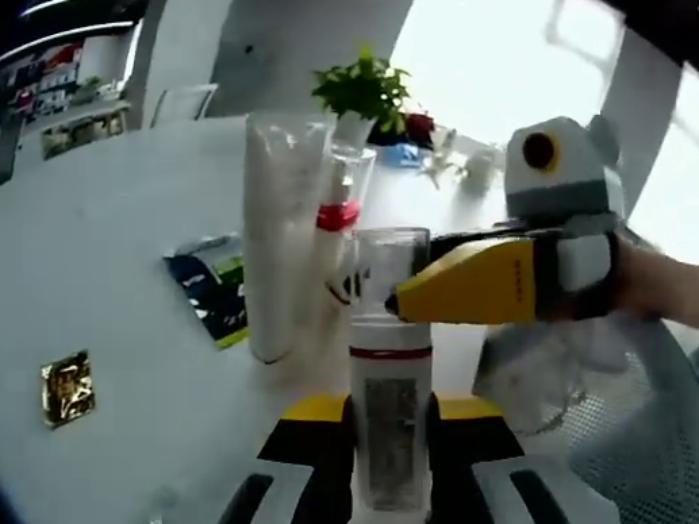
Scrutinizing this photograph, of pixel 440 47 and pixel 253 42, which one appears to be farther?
pixel 253 42

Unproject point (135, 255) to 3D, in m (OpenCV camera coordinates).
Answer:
(-0.259, -0.009, 0.274)

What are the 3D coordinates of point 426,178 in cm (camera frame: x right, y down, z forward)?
(22.9, -25.3, 81.8)

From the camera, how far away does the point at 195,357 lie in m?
0.20

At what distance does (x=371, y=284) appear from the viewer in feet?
0.30

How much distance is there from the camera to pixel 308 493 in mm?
51

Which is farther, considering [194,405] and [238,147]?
[238,147]

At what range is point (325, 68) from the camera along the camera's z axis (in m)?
2.12

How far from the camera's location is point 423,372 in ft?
0.30

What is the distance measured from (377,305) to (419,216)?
1.571 feet

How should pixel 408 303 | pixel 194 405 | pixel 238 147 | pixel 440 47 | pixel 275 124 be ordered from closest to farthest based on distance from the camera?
pixel 408 303 → pixel 275 124 → pixel 194 405 → pixel 238 147 → pixel 440 47

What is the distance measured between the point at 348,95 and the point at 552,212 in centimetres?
89.5

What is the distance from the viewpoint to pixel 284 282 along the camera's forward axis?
5.84 inches

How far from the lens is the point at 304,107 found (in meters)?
2.35

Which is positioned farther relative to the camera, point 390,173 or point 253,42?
point 253,42

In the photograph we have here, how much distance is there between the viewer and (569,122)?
114 millimetres

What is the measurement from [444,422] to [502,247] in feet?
0.19

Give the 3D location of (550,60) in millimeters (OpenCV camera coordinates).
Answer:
(1482, -1597, 1371)

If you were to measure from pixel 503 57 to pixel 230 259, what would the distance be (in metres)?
2.39

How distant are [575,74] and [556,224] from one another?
244.3 centimetres

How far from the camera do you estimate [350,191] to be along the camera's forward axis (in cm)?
17.6

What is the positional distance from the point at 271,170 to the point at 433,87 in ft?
7.71

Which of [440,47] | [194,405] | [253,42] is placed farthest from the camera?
[253,42]
